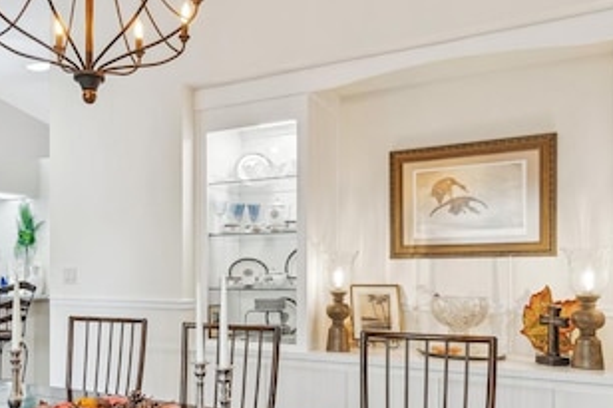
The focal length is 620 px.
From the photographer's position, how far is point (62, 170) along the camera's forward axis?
3.85 meters

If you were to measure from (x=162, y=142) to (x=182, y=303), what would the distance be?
95 cm

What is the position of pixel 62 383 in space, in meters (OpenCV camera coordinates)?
(-1.61, 1.18, 3.82)

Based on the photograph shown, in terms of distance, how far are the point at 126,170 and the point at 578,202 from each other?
240 centimetres

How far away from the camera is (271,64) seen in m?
3.39

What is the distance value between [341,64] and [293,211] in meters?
0.79

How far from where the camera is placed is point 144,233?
11.8 feet

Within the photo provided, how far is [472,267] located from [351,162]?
0.88 meters

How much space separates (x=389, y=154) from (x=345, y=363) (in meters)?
1.19

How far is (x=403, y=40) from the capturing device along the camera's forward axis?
3.12 metres

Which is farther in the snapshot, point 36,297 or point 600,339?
point 36,297

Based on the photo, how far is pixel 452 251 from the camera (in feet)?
11.0

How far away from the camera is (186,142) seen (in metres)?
3.57

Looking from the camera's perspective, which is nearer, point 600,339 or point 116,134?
point 600,339

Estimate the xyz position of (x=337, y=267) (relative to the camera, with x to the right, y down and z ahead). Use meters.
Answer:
(0.16, 0.36, 3.48)

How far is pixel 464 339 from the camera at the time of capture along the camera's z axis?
2.15 metres

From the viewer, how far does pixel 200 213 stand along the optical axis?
142 inches

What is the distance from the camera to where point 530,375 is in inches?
109

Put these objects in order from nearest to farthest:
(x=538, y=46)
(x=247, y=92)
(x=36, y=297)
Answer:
(x=538, y=46) → (x=247, y=92) → (x=36, y=297)

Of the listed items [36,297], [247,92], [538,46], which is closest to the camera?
[538,46]

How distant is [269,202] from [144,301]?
36.9 inches

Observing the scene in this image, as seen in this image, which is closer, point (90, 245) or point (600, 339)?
point (600, 339)

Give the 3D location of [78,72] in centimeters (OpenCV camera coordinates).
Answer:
(-74, -42, 198)
